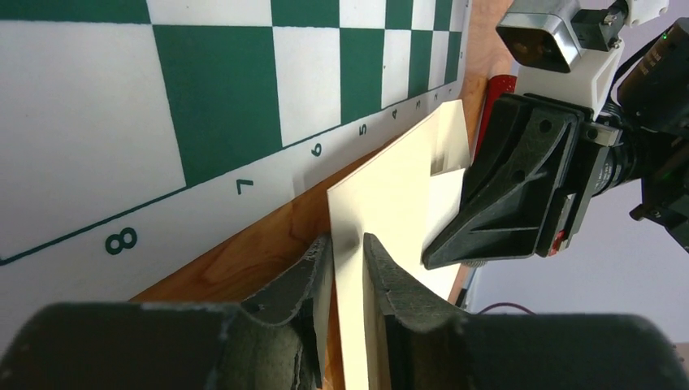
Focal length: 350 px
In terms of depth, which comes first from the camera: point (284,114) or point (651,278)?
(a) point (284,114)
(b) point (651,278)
a
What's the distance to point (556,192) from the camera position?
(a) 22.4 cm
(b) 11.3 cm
a
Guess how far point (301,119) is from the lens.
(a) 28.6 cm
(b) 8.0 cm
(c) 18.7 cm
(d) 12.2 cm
d
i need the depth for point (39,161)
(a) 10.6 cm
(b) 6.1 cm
b
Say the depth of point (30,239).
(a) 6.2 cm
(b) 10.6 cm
a
